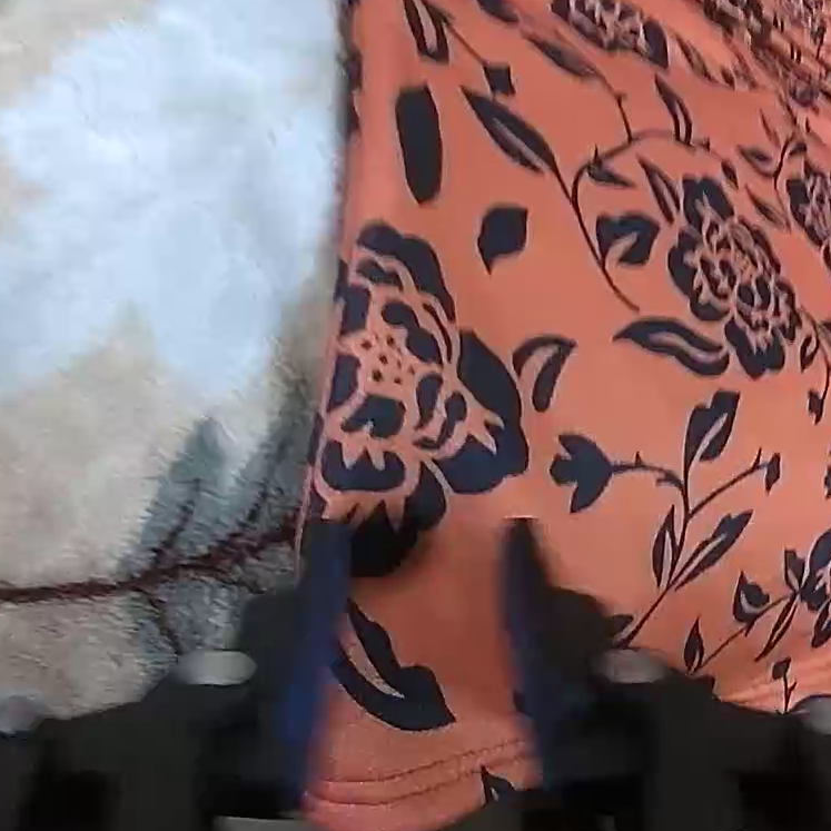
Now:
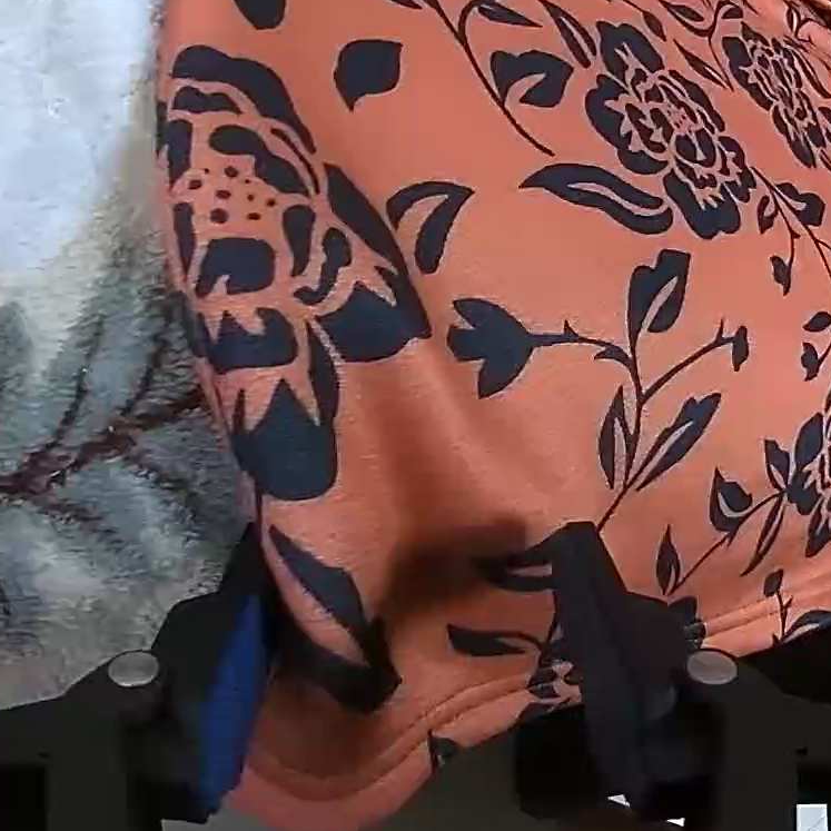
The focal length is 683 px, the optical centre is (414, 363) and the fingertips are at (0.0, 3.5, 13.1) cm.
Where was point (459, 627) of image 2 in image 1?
[522, 695]
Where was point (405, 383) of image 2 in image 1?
[498, 509]
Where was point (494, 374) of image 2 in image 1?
[583, 494]
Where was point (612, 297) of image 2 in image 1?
[674, 432]
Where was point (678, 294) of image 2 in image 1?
[726, 428]
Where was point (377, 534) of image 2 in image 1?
[456, 620]
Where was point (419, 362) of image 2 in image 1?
[512, 493]
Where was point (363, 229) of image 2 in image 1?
[481, 389]
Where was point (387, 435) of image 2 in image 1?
[477, 548]
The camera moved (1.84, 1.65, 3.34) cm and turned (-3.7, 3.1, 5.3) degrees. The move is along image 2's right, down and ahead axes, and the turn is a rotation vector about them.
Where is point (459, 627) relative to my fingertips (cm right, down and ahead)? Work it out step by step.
In image 1: (522, 695)
Lens distortion: too large to triangulate
Depth ≈ 13.2 cm
Right of the camera ≈ 0.9 cm
Down from the camera ≈ 5.4 cm
From the fingertips = (right, down, depth) - fingertips = (0.9, 5.4, 13.2) - (0.0, 3.5, 13.1) = (0.9, 1.9, 0.1) cm
If I closed now, would that point be between the fingertips? no
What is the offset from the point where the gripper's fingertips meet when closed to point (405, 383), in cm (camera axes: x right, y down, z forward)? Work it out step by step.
In image 1: (498, 509)
Lens distortion: small
Without the rotation = (498, 509) rotated by (3.7, -3.1, -5.3) degrees = (471, 456)
Shift in y = 456 - 383 = 73 px
Pixels from centre = 456 - 363 = 93 px
Depth = (focal length * move down - pixels from centre * move ahead) / shift = (683 * 1.65 - 93 * 3.34) / 73 = (1126.95 - 310.62) / 73 = 816.33 / 73 = 11.2 cm
Right of the camera = (x - centre x) * depth / focal length = (405 - 414) * 11.2 / 683 = -0.1 cm
Down from the camera = (y - centre y) * depth / focal length = (383 - 363) * 11.2 / 683 = 0.3 cm
From the fingertips = (right, down, depth) - fingertips = (-0.1, 0.3, 11.2) - (0.0, 3.5, 13.1) = (-0.1, -3.2, -1.9) cm
If I closed now, would that point be between the fingertips? no
